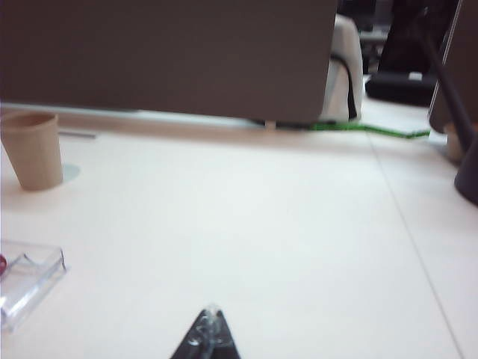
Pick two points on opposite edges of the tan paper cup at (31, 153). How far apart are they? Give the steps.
True size ≈ 11.0 cm
Endpoints: (28, 112), (34, 190)
Size in pixels = √((34 - 28)² + (190 - 112)²) = 78 px
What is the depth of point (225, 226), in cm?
40.4
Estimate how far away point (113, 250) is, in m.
0.361
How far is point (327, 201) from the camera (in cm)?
46.6
